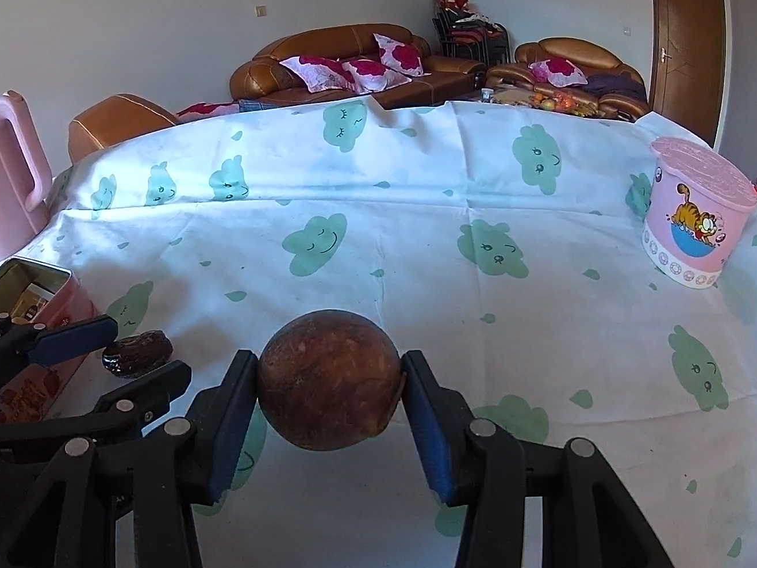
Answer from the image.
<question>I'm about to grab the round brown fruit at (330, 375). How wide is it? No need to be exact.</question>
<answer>~5 cm</answer>
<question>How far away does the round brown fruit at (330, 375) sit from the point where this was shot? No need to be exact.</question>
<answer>~10 cm</answer>
